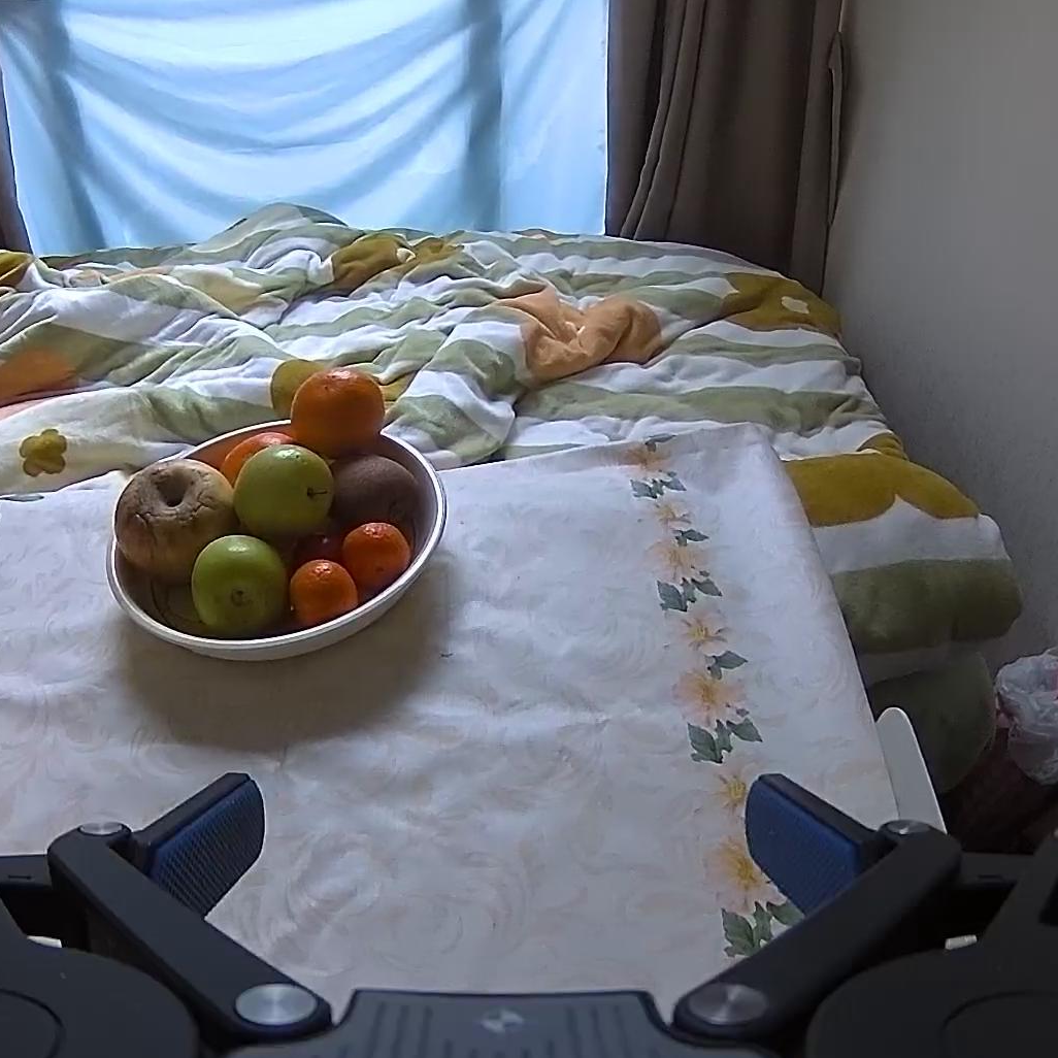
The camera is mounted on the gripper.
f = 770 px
**If I put my fingers on the right side of the kiwi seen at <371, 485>, from the camera's view, are they between the kiwi and the wrinkled brown apple? Answer in JSON.**
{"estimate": "no"}

**Reading across the image the way English is read, which one comes earlier, the wrinkled brown apple or the kiwi? Answer in JSON.**
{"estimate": "the wrinkled brown apple"}

**Suppose a half-photo thumbnail must include the part of the white bowl seen at <147, 601>. Which half, right or left, should it show? Answer in JSON.**
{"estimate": "left"}

**Scanning sideways across the image, starting from which edge, left or right, would the white bowl seen at <147, 601> turn up later? Answer in JSON.**
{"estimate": "right"}

